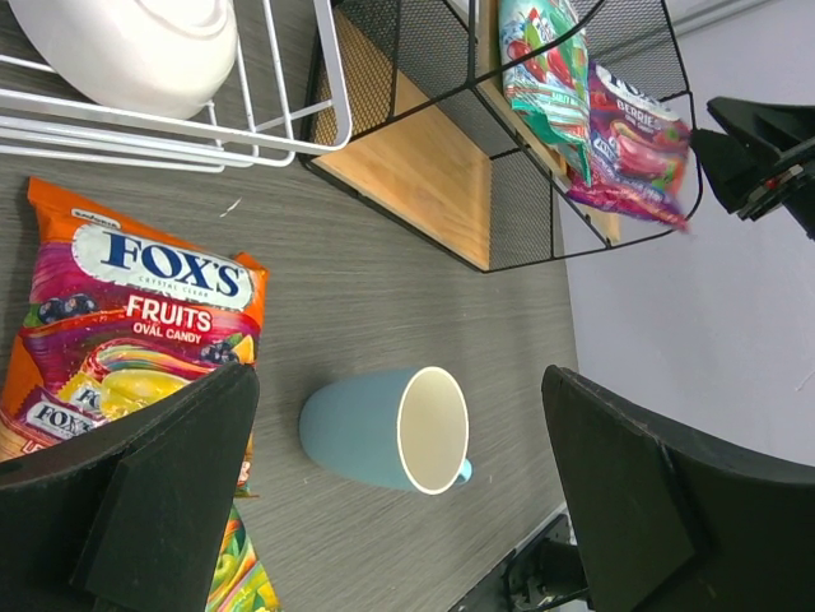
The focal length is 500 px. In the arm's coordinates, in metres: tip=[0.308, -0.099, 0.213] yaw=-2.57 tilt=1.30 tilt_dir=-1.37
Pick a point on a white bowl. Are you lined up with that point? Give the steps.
White bowl: pixel (145, 56)
Spot straight below the gripper: (109, 397)
Gap right in the image ≈ -0.034 m (measured in the arm's xy plane; from this camera angle, the point appears right of the landing spot)
Gap up in the image ≈ 0.155 m
Image right, in the arm's axes = (cos(yaw), sin(yaw)) = (cos(-2.57), sin(-2.57)) = (-0.841, -0.541)
Image up, in the arm's axes = (-sin(yaw), cos(yaw)) = (0.541, -0.841)
Move = gap right × image right + gap up × image up = -0.034 × (-0.841, -0.541) + 0.155 × (0.541, -0.841) = (0.112, -0.112) m
Goal = tip + move = (0.308, -0.099) + (0.112, -0.112) = (0.420, -0.211) m
Length of the move = √(0.112² + (-0.112)²) = 0.158 m
Lined up (within 0.02 m)? 0.158 ≥ 0.02, so no
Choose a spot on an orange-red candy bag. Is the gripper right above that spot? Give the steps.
Orange-red candy bag: pixel (136, 313)
Spot straight below the gripper: (109, 397)
Gap right in the image ≈ -0.008 m (measured in the arm's xy plane; from this camera angle, the point appears right of the landing spot)
Gap up in the image ≈ 0.040 m
Image right, in the arm's axes = (cos(yaw), sin(yaw)) = (cos(-2.57), sin(-2.57)) = (-0.841, -0.541)
Image up, in the arm's axes = (-sin(yaw), cos(yaw)) = (0.541, -0.841)
Move = gap right × image right + gap up × image up = -0.008 × (-0.841, -0.541) + 0.040 × (0.541, -0.841) = (0.028, -0.029) m
Goal = tip + move = (0.308, -0.099) + (0.028, -0.029) = (0.336, -0.128) m
Length of the move = √(0.028² + (-0.029)²) = 0.040 m
Lined up (within 0.02 m)? 0.040 ≥ 0.02, so no
